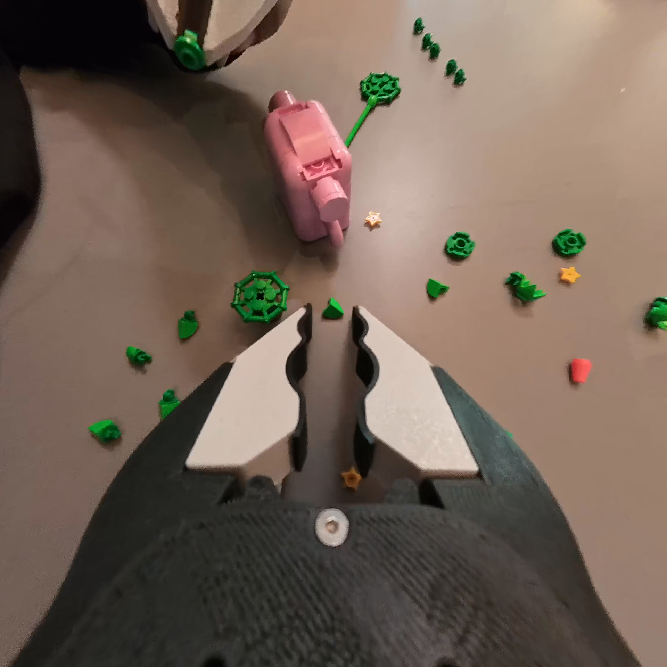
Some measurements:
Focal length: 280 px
more distant of pixel <107, 285> / pixel <631, 95>: Pixel <631, 95>.
more distant of pixel <110, 168> / pixel <139, 48>: Pixel <139, 48>.
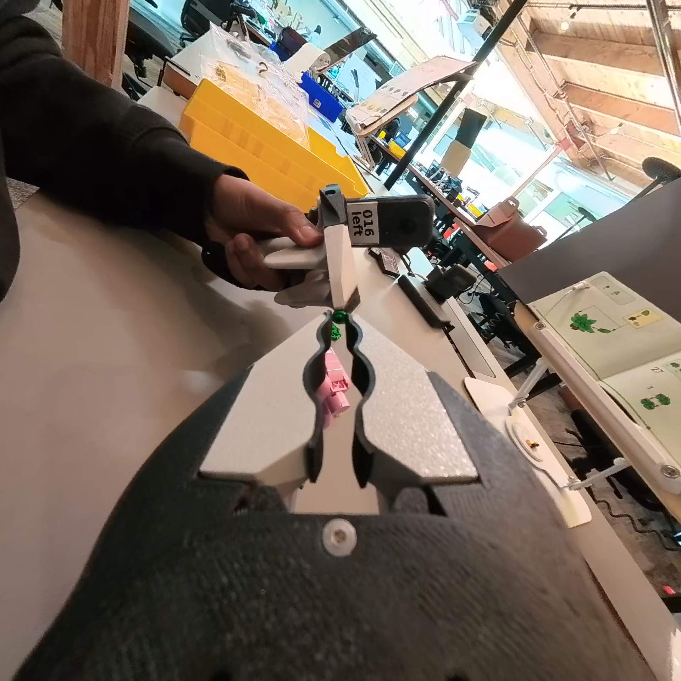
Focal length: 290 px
more distant of pixel <677, 120> / pixel <323, 33>: Pixel <323, 33>.
more distant of pixel <281, 488> / pixel <136, 167>: Pixel <136, 167>.
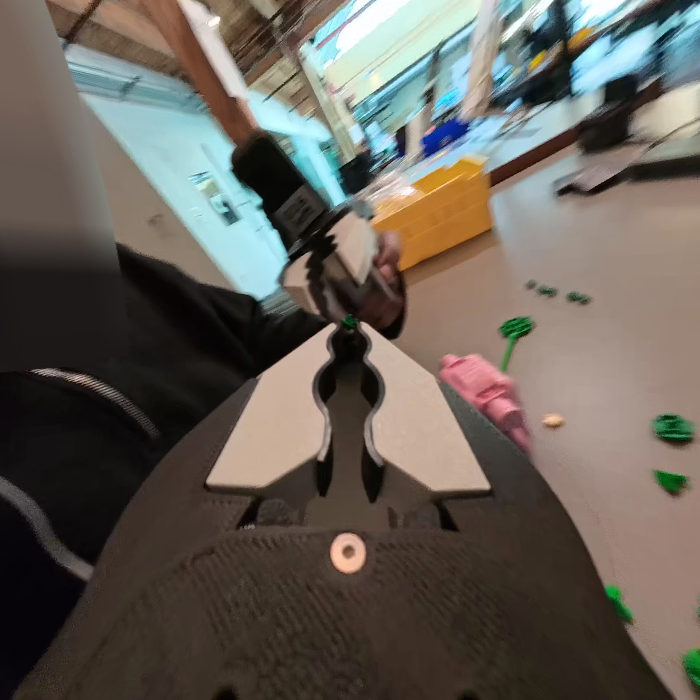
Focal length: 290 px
more distant of pixel <409, 113> / pixel <207, 192>: Pixel <409, 113>.
more distant of pixel <153, 201> / pixel <269, 293>: Pixel <269, 293>.
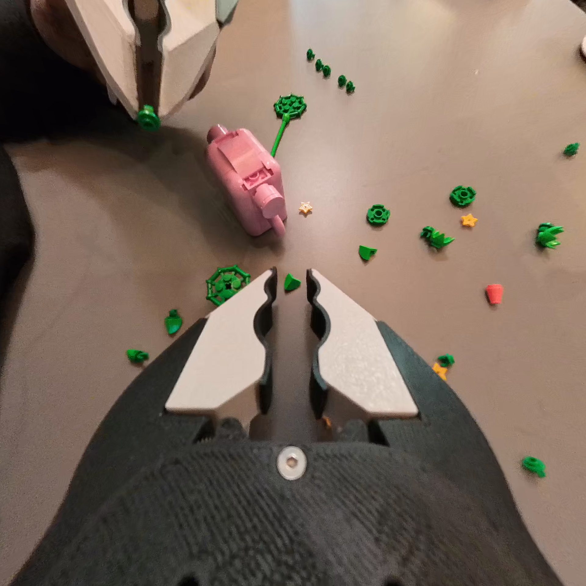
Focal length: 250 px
more distant of pixel <118, 428> / pixel <212, 242>: Pixel <212, 242>.
more distant of pixel <195, 161> / pixel <442, 445>: Pixel <195, 161>.
